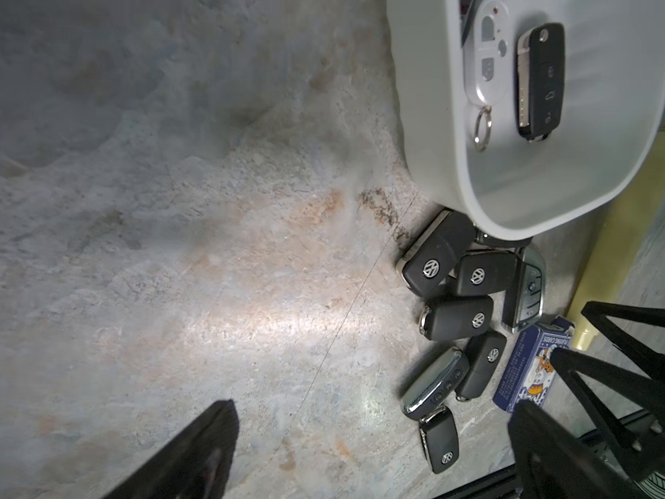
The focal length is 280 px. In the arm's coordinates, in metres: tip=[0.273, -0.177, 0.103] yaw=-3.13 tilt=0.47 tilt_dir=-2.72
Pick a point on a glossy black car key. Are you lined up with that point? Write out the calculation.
Glossy black car key: at (438, 427)
Spot straight below the gripper: (307, 297)
Gap right in the image ≈ 0.104 m
Gap up in the image ≈ -0.133 m
Image right, in the arm's axes = (cos(yaw), sin(yaw)) = (cos(-3.13), sin(-3.13)) = (-1.000, -0.012)
Image up, in the arm's axes = (-sin(yaw), cos(yaw)) = (0.012, -1.000)
Move = gap right × image right + gap up × image up = 0.104 × (-1.000, -0.012) + (-0.133) × (0.012, -1.000) = (-0.106, 0.132) m
New position = tip + move = (0.273, -0.177) + (-0.106, 0.132) = (0.167, -0.045) m
Length of the move = √((-0.106)² + 0.132²) = 0.169 m
Lined up (within 0.02 m)? 0.169 ≥ 0.02, so no
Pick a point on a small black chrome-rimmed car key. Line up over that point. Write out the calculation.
Small black chrome-rimmed car key: at (485, 349)
Spot straight below the gripper: (307, 297)
Gap right in the image ≈ 0.147 m
Gap up in the image ≈ -0.069 m
Image right, in the arm's axes = (cos(yaw), sin(yaw)) = (cos(-3.13), sin(-3.13)) = (-1.000, -0.012)
Image up, in the arm's axes = (-sin(yaw), cos(yaw)) = (0.012, -1.000)
Move = gap right × image right + gap up × image up = 0.147 × (-1.000, -0.012) + (-0.069) × (0.012, -1.000) = (-0.148, 0.067) m
New position = tip + move = (0.273, -0.177) + (-0.148, 0.067) = (0.125, -0.110) m
Length of the move = √((-0.148)² + 0.067²) = 0.162 m
Lined up before moving (within 0.02 m)? 0.162 ≥ 0.02, so no
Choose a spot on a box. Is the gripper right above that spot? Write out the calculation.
Box: at (529, 375)
Spot straight below the gripper: (307, 297)
Gap right in the image ≈ 0.214 m
Gap up in the image ≈ -0.114 m
Image right, in the arm's axes = (cos(yaw), sin(yaw)) = (cos(-3.13), sin(-3.13)) = (-1.000, -0.012)
Image up, in the arm's axes = (-sin(yaw), cos(yaw)) = (0.012, -1.000)
Move = gap right × image right + gap up × image up = 0.214 × (-1.000, -0.012) + (-0.114) × (0.012, -1.000) = (-0.215, 0.111) m
New position = tip + move = (0.273, -0.177) + (-0.215, 0.111) = (0.058, -0.066) m
Length of the move = √((-0.215)² + 0.111²) = 0.242 m
Lined up (within 0.02 m)? 0.242 ≥ 0.02, so no
